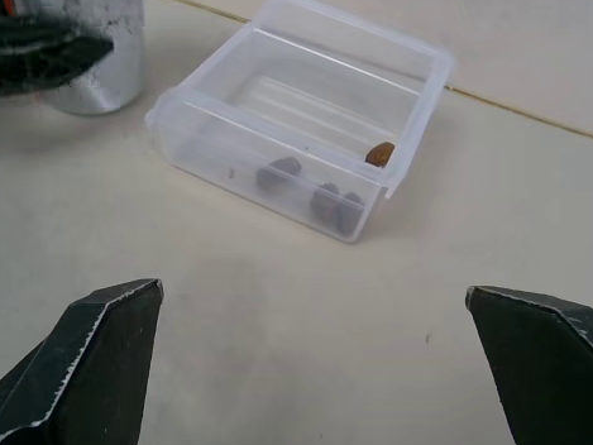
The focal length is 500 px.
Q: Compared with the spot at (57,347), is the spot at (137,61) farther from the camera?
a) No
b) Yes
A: b
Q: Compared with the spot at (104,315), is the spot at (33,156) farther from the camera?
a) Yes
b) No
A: a
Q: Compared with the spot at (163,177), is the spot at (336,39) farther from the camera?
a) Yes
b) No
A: a
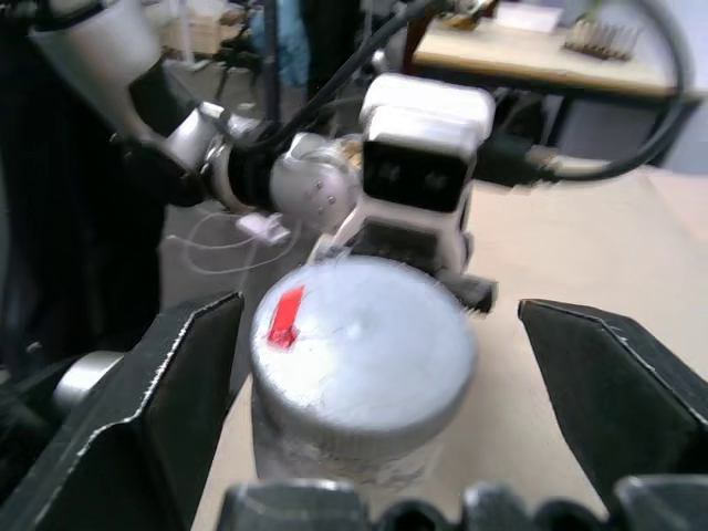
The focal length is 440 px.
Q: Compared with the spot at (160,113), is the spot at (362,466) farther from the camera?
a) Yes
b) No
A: b
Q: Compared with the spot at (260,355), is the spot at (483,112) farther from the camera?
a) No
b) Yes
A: b
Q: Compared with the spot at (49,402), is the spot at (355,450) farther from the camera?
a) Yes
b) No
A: b
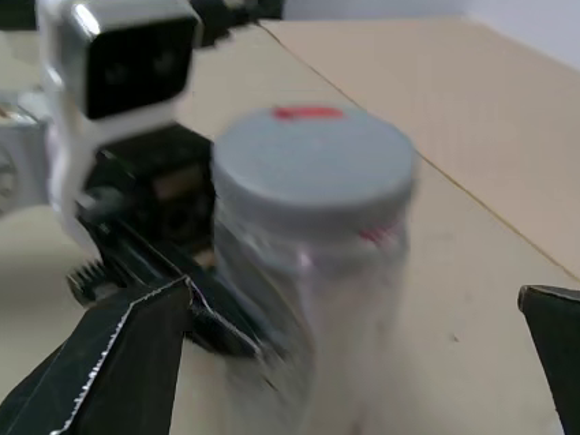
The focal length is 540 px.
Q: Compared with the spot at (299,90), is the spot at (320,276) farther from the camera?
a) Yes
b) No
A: b
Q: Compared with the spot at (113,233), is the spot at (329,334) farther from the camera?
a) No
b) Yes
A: a
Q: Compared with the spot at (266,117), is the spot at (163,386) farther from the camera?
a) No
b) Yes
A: a
